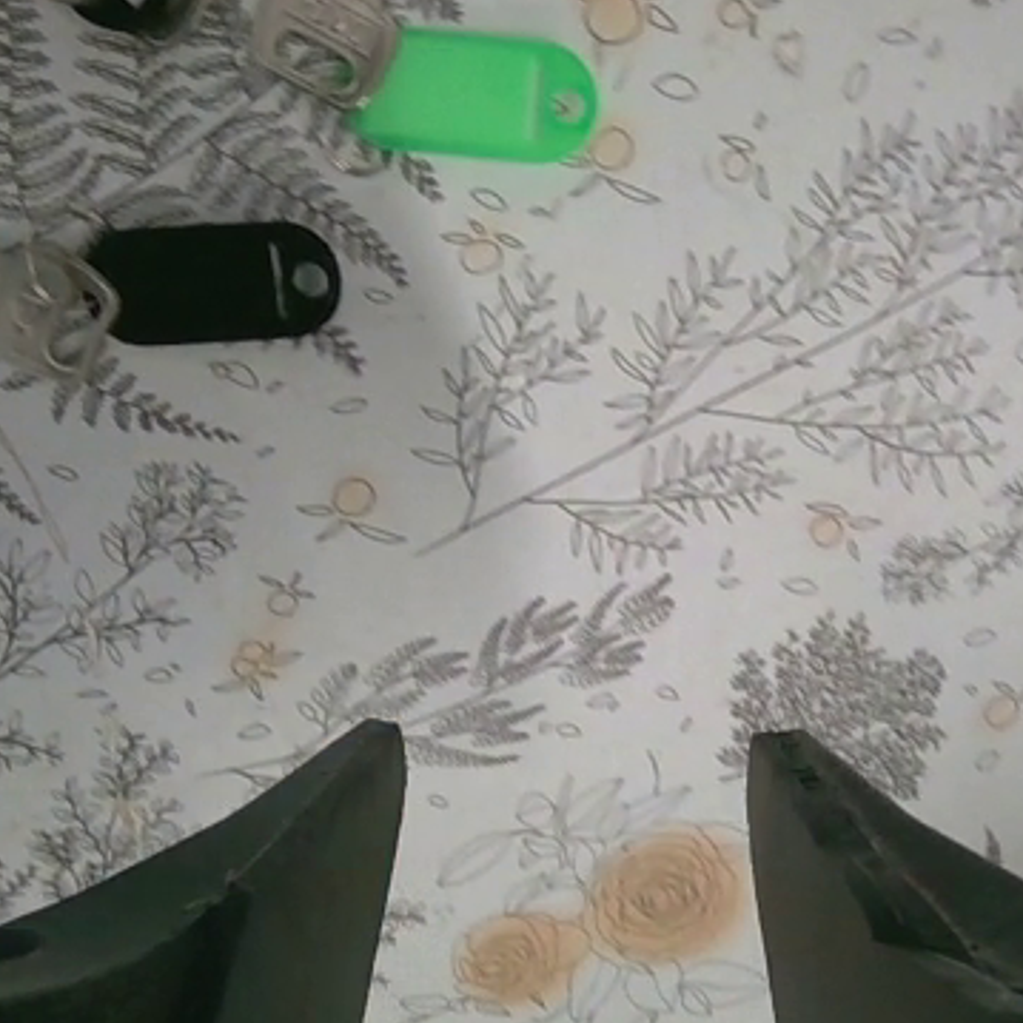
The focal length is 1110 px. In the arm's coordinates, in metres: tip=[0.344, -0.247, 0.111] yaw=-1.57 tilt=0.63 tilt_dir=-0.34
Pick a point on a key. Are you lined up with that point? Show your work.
Key: pixel (326, 32)
Going straight down, the gripper lands at: (468, 568)
Error right in the image ≈ -0.024 m
Error up in the image ≈ 0.104 m
Image right, in the arm's axes = (cos(yaw), sin(yaw)) = (cos(-1.57), sin(-1.57)) = (0.001, -1.000)
Image up, in the arm's axes = (-sin(yaw), cos(yaw)) = (1.000, 0.001)
Move = error right × image right + error up × image up = -0.024 × (0.001, -1.000) + 0.104 × (1.000, 0.001) = (0.104, 0.024) m
Goal = tip + move = (0.344, -0.247) + (0.104, 0.024) = (0.448, -0.223) m
Length of the move = √(0.104² + 0.024²) = 0.107 m
Lined up (within 0.02 m)? 0.107 ≥ 0.02, so no
